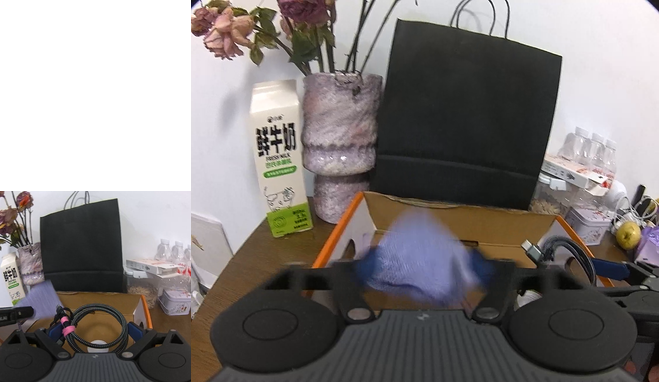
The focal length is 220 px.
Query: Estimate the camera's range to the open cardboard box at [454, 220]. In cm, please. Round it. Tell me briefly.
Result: Roughly 33 centimeters.
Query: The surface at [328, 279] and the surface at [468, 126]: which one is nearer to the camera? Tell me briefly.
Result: The nearer one is the surface at [328, 279].
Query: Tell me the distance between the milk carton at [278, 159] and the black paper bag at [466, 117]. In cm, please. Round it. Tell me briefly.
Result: approx 27 centimeters
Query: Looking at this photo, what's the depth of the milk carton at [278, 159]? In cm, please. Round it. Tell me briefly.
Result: Close to 25 centimeters.
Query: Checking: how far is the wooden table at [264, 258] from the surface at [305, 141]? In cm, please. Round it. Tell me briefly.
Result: Straight line: 18 centimeters.
